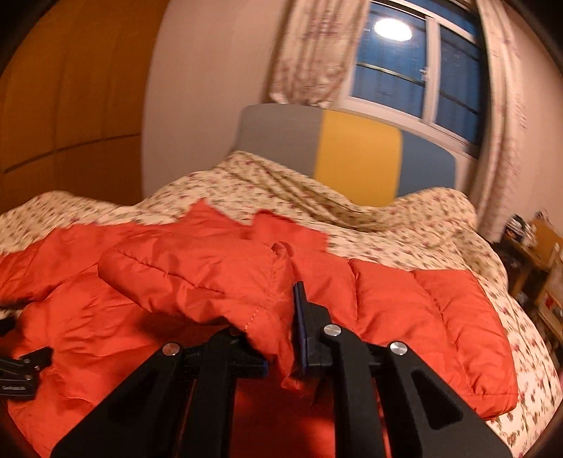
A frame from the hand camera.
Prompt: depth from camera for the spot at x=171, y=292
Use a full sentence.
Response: Seen from the camera, the spot at x=171, y=292 lies at a depth of 8.7 cm.

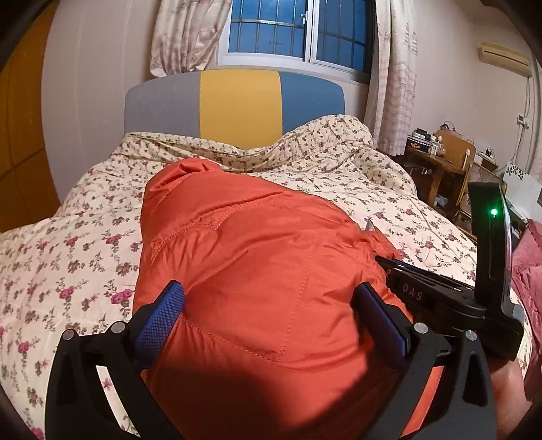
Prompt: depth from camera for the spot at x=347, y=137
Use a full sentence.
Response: Seen from the camera, the spot at x=347, y=137 lies at a depth of 93.6 cm.

